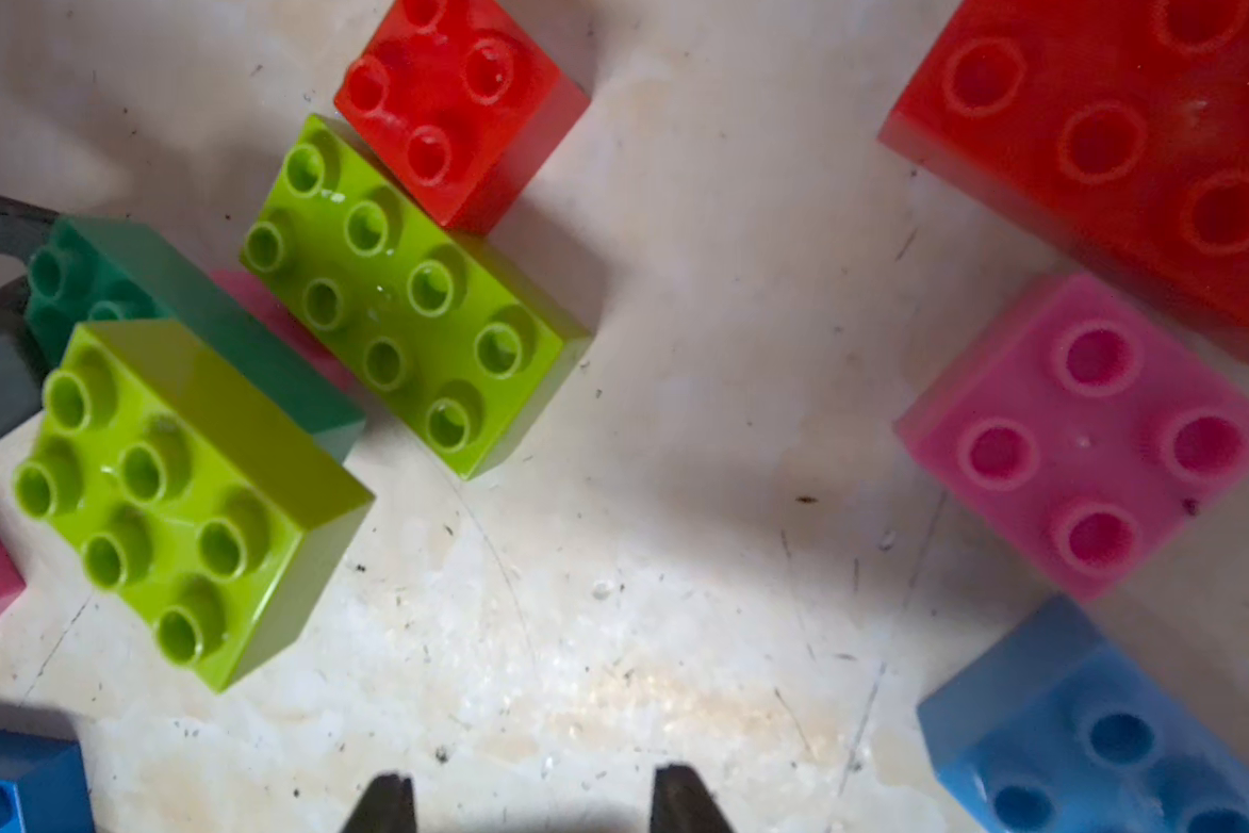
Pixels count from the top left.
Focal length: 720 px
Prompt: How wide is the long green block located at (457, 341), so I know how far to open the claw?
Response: about 3.1 centimeters

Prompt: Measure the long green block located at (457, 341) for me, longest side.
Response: about 6.5 centimeters

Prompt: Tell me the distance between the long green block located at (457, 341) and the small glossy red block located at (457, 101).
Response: about 3.8 centimeters

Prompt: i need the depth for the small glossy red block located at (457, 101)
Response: about 12.4 centimeters

